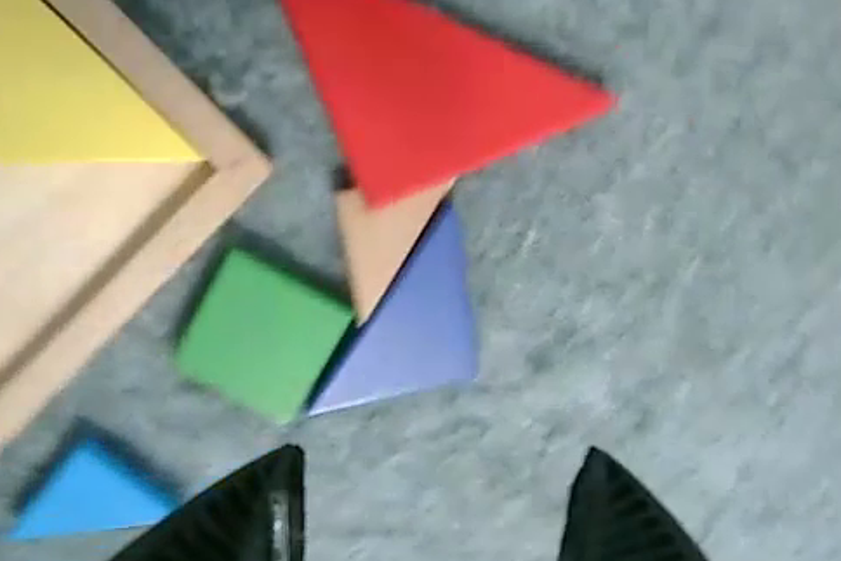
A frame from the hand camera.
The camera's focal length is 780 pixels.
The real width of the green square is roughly 36 mm.
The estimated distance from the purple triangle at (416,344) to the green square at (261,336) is 41 mm.
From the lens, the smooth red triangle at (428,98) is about 190 mm away.
